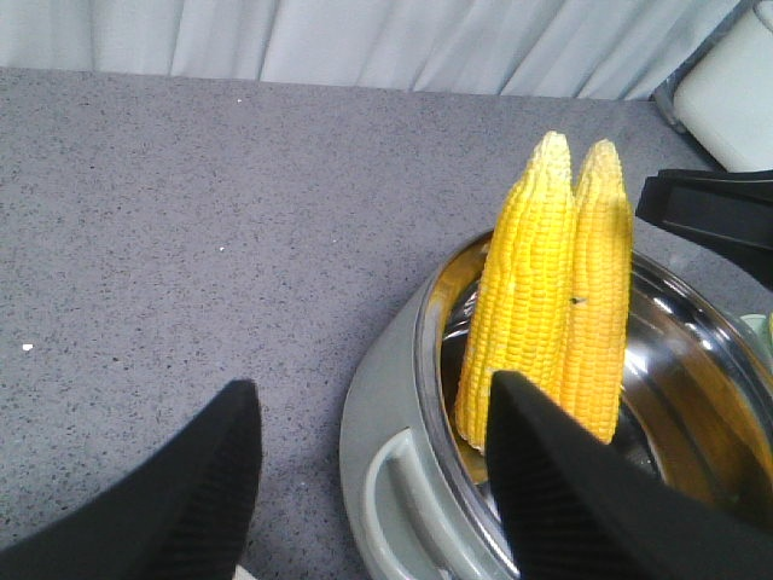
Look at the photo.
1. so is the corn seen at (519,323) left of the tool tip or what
no
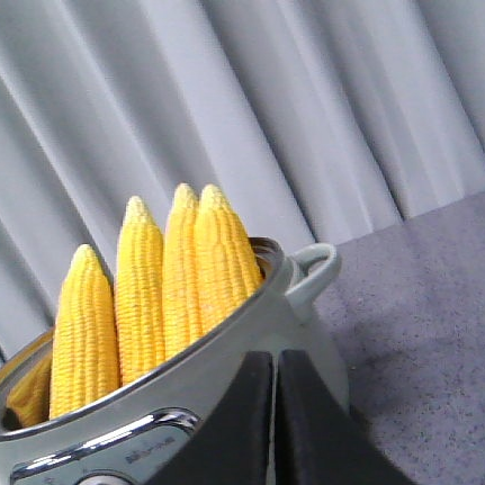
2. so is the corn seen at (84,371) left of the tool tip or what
yes
